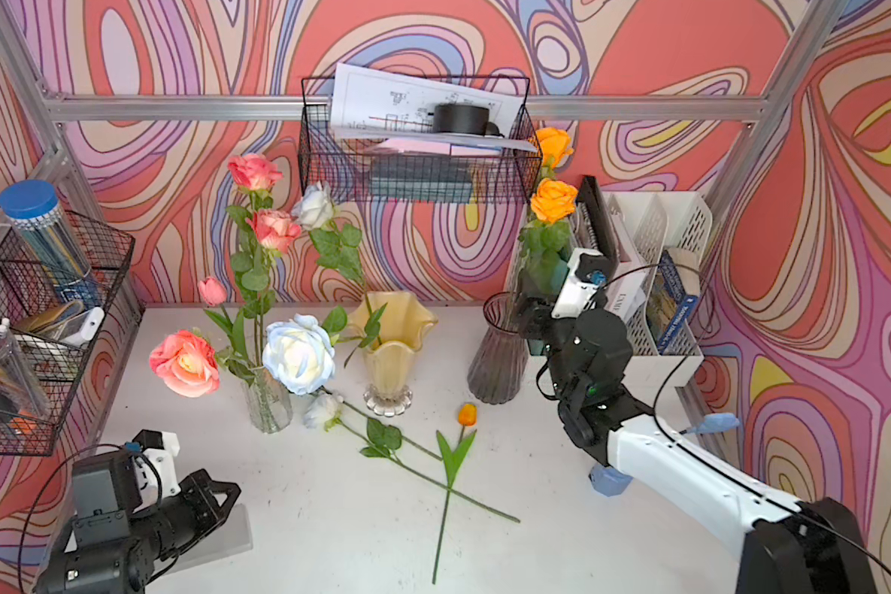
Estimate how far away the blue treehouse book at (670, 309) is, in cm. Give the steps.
Real size ≈ 16.1 cm
Edge pixels: (657, 350), (682, 268)
Size in pixels = √((682 − 657)² + (350 − 268)²) = 86 px
Focal length ≈ 550 px
Distance = focal length × real size / size in pixels = 550 × 16.1 / 86 = 103.0 cm
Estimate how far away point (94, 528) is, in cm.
53.0
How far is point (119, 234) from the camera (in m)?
0.863
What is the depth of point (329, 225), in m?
0.821
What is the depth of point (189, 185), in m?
1.044
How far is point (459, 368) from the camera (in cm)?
111.4
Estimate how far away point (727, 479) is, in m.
0.506
